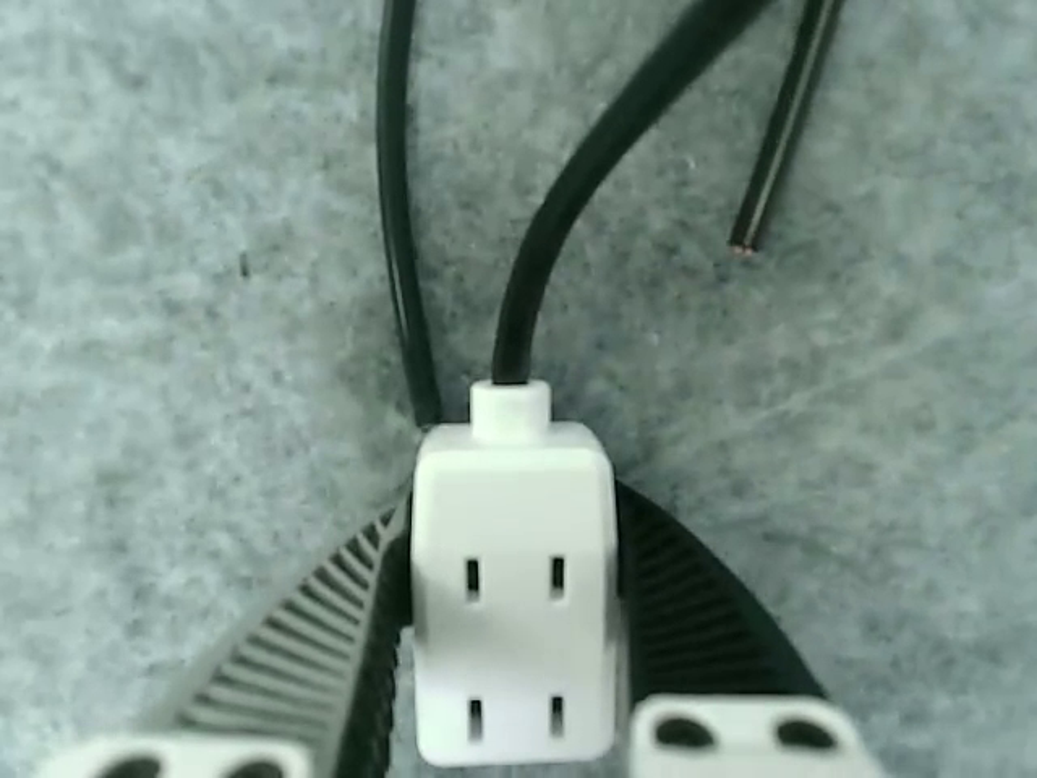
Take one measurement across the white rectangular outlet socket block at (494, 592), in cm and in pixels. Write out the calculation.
True size ≈ 2.7 cm
Opposite edges: (414, 595), (615, 590)
Size in the image = √((615 - 414)² + (595 - 590)²) = 201 px
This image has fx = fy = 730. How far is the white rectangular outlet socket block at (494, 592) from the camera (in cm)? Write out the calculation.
Distance = focal length × true size / size in the image = 730 × 2.7 / 201 = 9.8 cm
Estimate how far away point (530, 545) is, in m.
0.099
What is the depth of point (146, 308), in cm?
10.7
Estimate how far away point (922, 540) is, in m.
0.130
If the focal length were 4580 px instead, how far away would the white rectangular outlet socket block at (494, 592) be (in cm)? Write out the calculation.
Distance = focal length × true size / size in the image = 4580 × 2.7 / 201 = 61.5 cm
